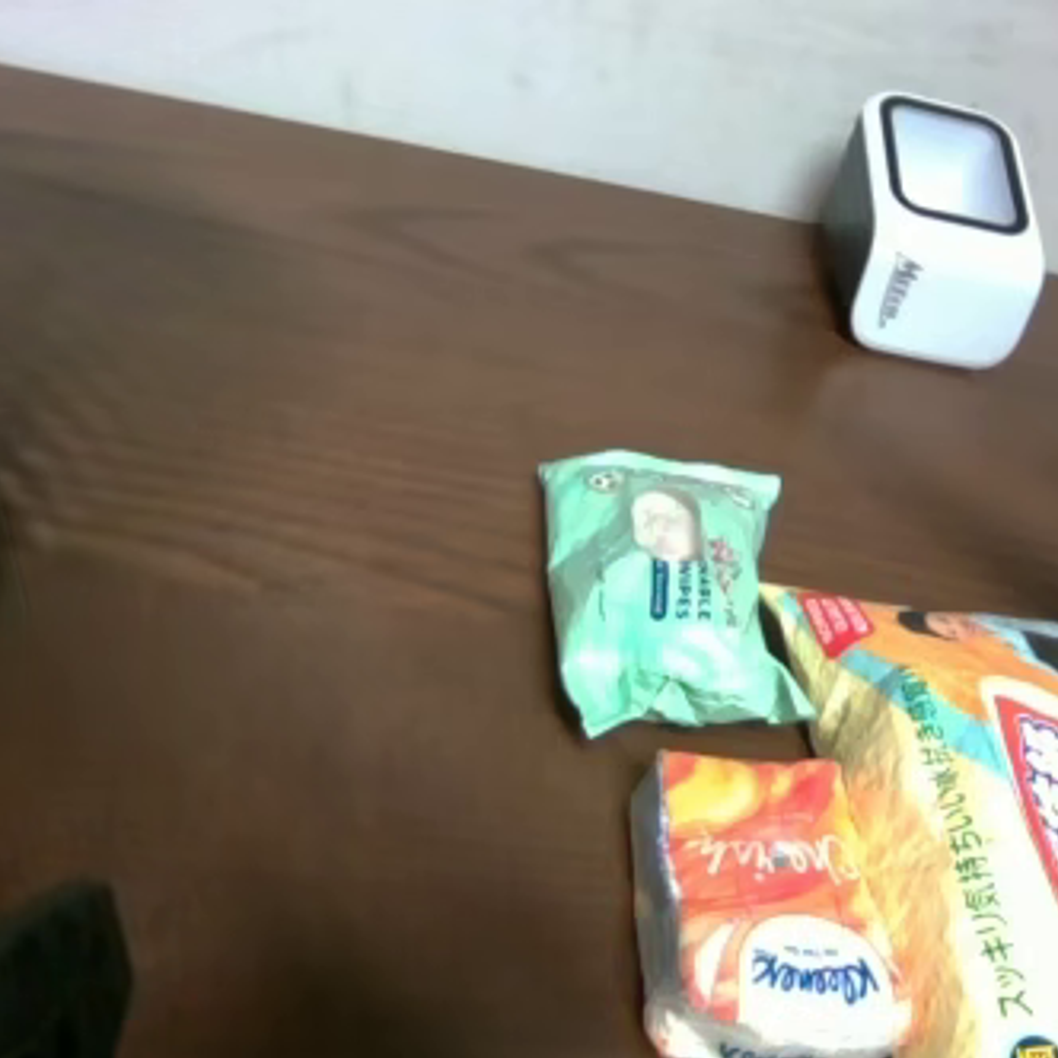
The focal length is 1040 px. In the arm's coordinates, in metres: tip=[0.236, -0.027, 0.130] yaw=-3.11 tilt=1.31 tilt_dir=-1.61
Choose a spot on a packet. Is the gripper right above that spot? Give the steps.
Packet: at (976, 705)
Where the gripper would land: below the picture
Error right in the picture ≈ 0.118 m
Error up in the picture ≈ 0.126 m
Picture right, in the arm's axes = (cos(yaw), sin(yaw)) = (cos(-3.11), sin(-3.11)) = (-1.000, -0.032)
Picture up, in the arm's axes = (-sin(yaw), cos(yaw)) = (0.032, -1.000)
Move = error right · picture right + error up · picture up = 0.118 · (-1.000, -0.032) + 0.126 · (0.032, -1.000) = (-0.114, -0.130) m
Goal = tip + move = (0.236, -0.027) + (-0.114, -0.130) = (0.122, -0.157) m
Distance to move = √((-0.114)² + (-0.130)²) = 0.173 m
Lined up (within 0.02 m)? 0.173 ≥ 0.02, so no
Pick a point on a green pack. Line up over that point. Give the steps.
Green pack: at (658, 524)
Where the gripper would land: below the picture
Error right in the picture ≈ 0.041 m
Error up in the picture ≈ 0.199 m
Picture right, in the arm's axes = (cos(yaw), sin(yaw)) = (cos(-3.11), sin(-3.11)) = (-1.000, -0.032)
Picture up, in the arm's axes = (-sin(yaw), cos(yaw)) = (0.032, -1.000)
Move = error right · picture right + error up · picture up = 0.041 · (-1.000, -0.032) + 0.199 · (0.032, -1.000) = (-0.035, -0.200) m
Goal = tip + move = (0.236, -0.027) + (-0.035, -0.200) = (0.201, -0.227) m
Distance to move = √((-0.035)² + (-0.200)²) = 0.203 m
Lined up before moving (within 0.02 m)? 0.203 ≥ 0.02, so no
